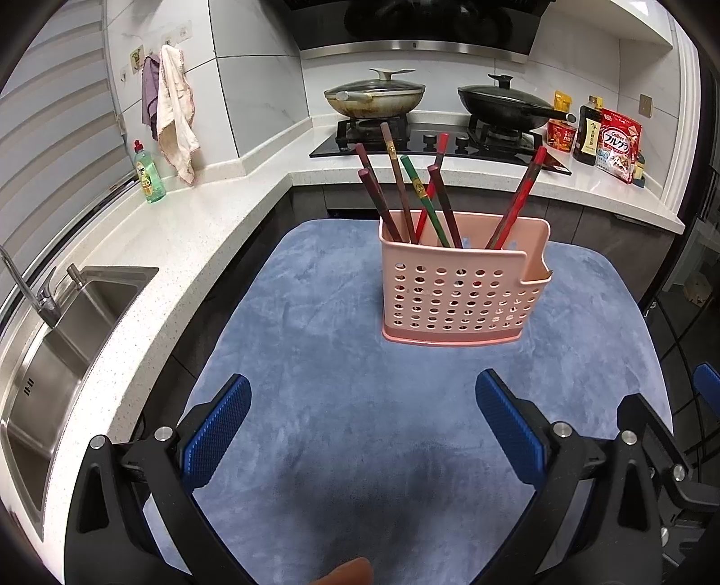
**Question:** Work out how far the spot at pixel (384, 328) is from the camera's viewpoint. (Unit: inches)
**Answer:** 14 in

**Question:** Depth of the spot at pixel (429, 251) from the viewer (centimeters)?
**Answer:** 23 cm

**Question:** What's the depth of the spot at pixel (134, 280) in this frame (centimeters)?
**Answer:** 39 cm

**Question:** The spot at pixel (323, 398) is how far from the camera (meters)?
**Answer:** 0.29 m

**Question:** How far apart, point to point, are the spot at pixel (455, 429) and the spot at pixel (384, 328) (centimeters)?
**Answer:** 15 cm

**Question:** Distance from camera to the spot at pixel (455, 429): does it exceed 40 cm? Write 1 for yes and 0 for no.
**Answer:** 0

